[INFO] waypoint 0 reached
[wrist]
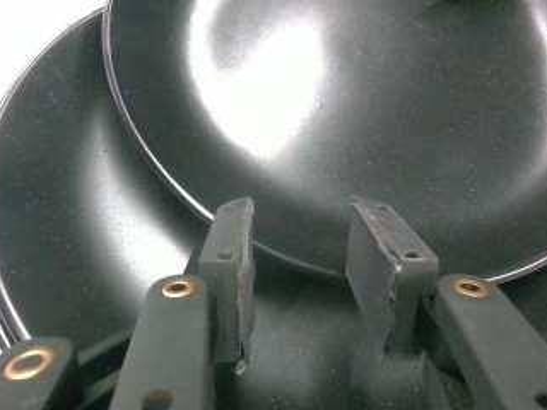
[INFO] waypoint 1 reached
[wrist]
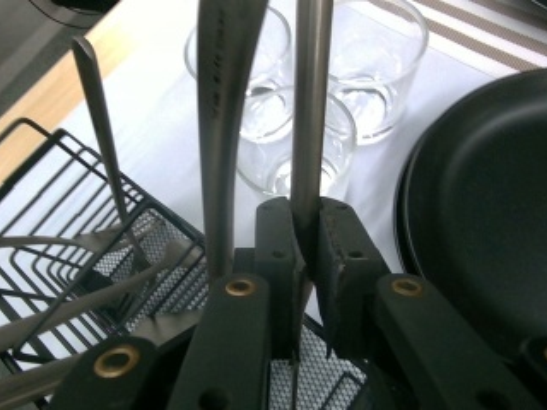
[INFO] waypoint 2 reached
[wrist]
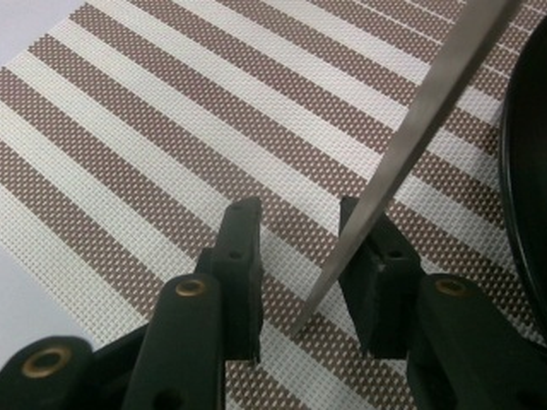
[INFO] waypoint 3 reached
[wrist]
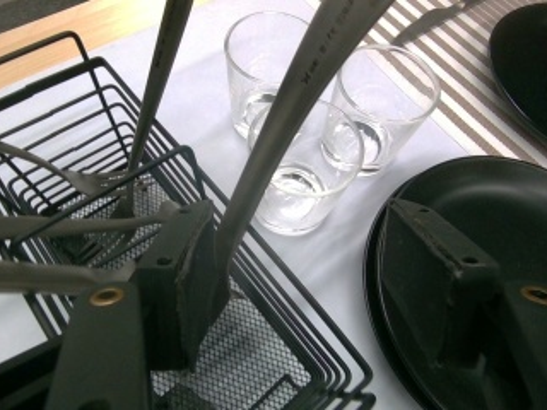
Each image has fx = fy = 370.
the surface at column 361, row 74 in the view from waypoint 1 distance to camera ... 321 mm.
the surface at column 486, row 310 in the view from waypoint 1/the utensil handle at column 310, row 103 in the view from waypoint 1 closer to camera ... The utensil handle at column 310, row 103 in the view from waypoint 1.
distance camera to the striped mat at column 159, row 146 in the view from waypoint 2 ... 134 mm.
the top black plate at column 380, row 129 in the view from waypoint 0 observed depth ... 167 mm.
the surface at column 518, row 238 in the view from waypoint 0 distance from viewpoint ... 128 mm.
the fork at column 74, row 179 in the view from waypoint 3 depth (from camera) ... 232 mm.
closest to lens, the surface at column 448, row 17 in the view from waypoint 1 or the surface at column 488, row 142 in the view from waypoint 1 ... The surface at column 488, row 142 in the view from waypoint 1.
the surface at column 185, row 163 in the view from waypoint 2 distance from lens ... 131 mm.
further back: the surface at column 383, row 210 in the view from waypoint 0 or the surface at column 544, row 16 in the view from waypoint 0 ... The surface at column 544, row 16 in the view from waypoint 0.
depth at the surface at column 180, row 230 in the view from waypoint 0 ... 109 mm.
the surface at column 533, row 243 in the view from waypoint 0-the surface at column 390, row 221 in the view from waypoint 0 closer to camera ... The surface at column 390, row 221 in the view from waypoint 0.
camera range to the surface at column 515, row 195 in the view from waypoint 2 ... 94 mm.
